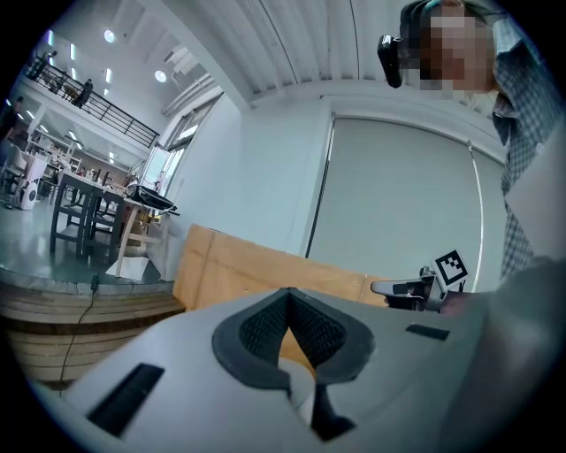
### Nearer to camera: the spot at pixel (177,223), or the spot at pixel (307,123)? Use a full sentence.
Between the spot at pixel (177,223) and the spot at pixel (307,123), the lens is nearest to the spot at pixel (307,123).

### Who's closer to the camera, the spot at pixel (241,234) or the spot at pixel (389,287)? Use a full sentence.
Between the spot at pixel (241,234) and the spot at pixel (389,287), the lens is nearest to the spot at pixel (389,287).

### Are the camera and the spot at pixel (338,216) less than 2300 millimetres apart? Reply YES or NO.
YES

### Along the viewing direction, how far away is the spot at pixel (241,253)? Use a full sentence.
The image puts the spot at pixel (241,253) at a depth of 964 millimetres.

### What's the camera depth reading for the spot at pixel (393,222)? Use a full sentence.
Relative to the camera, the spot at pixel (393,222) sits at a depth of 871 millimetres.

